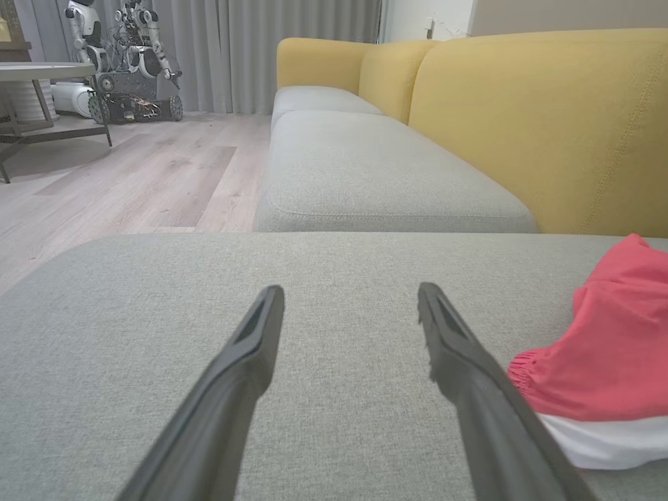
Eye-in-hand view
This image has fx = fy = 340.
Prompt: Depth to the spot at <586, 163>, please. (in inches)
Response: It's roughly 24 inches from the lens.

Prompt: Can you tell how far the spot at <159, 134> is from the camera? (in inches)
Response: Roughly 98 inches.

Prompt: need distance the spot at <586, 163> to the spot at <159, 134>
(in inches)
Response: ~103 inches

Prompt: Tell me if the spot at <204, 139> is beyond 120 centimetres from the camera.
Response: yes

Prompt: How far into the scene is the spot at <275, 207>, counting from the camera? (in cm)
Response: Roughly 62 centimetres.

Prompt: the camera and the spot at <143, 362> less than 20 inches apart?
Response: yes

